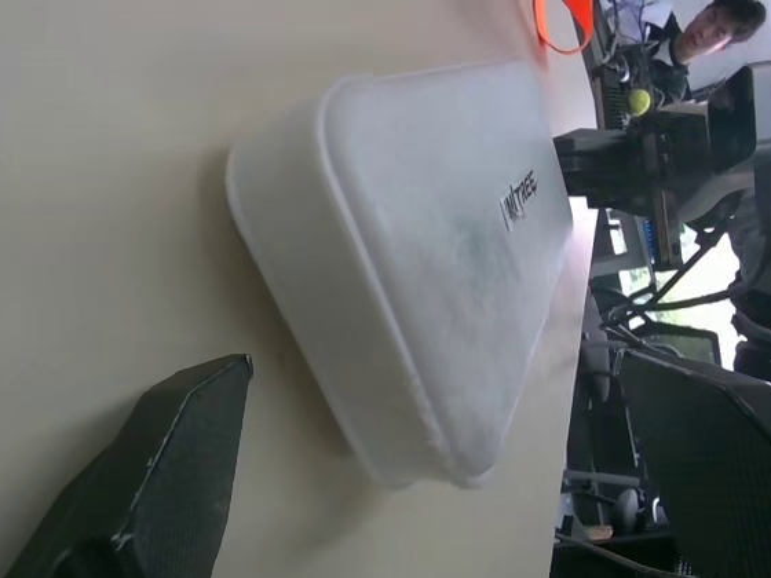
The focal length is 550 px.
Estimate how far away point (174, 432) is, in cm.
6.9
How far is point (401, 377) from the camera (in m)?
0.098
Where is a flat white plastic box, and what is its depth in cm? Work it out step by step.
Location: (415, 262)
Edges: (366, 75), (471, 486)
Span in pixels = √((471 - 366)² + (486 - 75)²) = 424 px
Real span ≈ 8.1 cm
Distance = focal length × real span / span in pixels = 550 × 8.1 / 424 = 10.5 cm
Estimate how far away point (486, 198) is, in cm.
14.1
